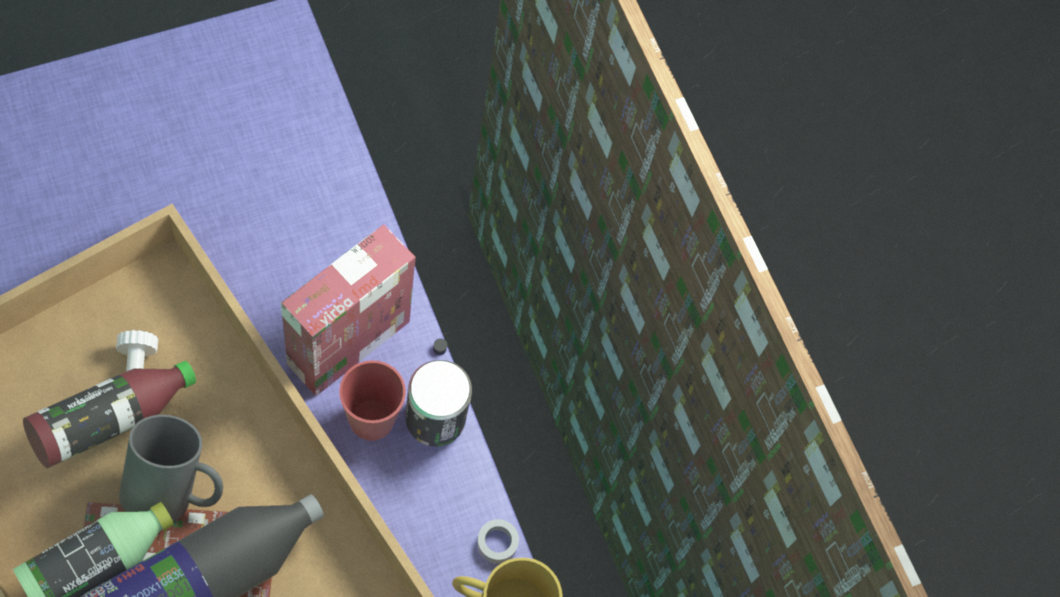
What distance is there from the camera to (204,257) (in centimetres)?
189.4

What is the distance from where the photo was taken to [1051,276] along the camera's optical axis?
10.298ft

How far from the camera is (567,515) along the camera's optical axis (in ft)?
9.327

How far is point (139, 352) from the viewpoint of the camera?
188.0 cm

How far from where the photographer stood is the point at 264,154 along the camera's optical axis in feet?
6.692

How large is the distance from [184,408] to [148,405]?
0.305 feet

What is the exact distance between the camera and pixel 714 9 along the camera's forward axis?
3.306 m

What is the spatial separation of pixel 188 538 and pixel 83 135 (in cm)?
58.9

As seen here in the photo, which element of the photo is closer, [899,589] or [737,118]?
[899,589]

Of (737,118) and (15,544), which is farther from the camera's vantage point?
(737,118)

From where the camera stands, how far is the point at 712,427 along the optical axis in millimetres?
2071

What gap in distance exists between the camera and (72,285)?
191.3 cm

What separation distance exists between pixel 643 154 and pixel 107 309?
0.693 m

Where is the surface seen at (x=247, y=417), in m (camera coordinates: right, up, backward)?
(-0.340, -0.144, -1.895)

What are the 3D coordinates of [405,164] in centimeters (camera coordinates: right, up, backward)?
(-24.5, 26.4, -308.8)

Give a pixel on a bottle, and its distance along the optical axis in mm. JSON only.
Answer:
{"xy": [93, 554], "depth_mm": 1707}

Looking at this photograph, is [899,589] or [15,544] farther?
[15,544]

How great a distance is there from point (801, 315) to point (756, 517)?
1.083m
